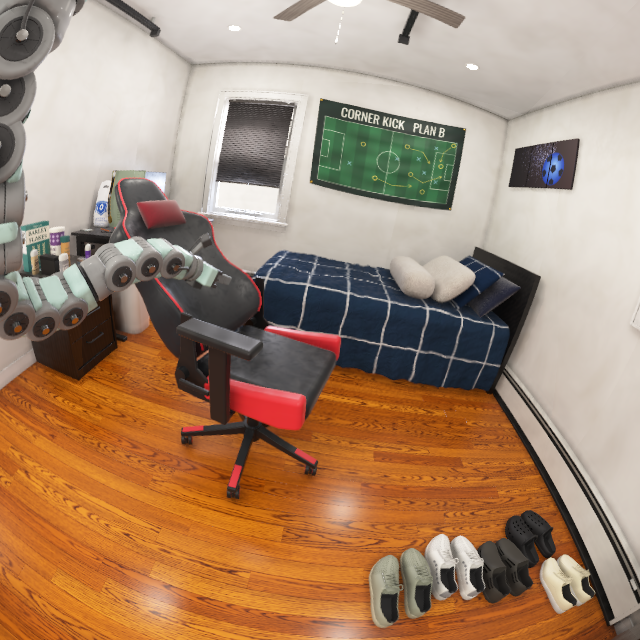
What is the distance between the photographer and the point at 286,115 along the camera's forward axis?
7.977ft

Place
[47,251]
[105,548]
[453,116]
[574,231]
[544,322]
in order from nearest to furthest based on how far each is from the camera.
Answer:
[105,548] < [47,251] < [574,231] < [544,322] < [453,116]

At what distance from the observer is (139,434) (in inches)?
47.55

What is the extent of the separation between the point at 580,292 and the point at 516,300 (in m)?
0.572

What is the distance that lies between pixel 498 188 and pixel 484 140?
512 millimetres

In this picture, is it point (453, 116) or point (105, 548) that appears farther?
point (453, 116)

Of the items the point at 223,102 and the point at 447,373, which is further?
the point at 223,102

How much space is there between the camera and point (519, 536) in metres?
0.892

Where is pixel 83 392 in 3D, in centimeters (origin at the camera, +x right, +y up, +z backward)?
(-133.5, -40.9, -131.8)

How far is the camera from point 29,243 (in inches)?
43.94

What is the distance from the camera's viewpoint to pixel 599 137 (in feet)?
3.559

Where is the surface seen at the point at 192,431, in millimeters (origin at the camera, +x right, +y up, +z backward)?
(-559, -489, -1191)

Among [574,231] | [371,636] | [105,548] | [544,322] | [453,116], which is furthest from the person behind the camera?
[453,116]

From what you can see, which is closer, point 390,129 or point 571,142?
point 571,142

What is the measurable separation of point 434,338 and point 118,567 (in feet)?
6.911

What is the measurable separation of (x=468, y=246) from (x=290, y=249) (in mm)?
1820

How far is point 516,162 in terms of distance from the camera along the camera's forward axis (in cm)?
211.4

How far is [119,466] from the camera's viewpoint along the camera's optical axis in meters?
1.010

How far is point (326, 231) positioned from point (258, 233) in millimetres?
677

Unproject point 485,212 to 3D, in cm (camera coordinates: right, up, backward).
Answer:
(168.3, 109.3, -264.1)

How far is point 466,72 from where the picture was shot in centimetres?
163.1

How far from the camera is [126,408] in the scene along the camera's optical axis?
1329 millimetres

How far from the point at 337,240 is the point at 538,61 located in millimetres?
2364
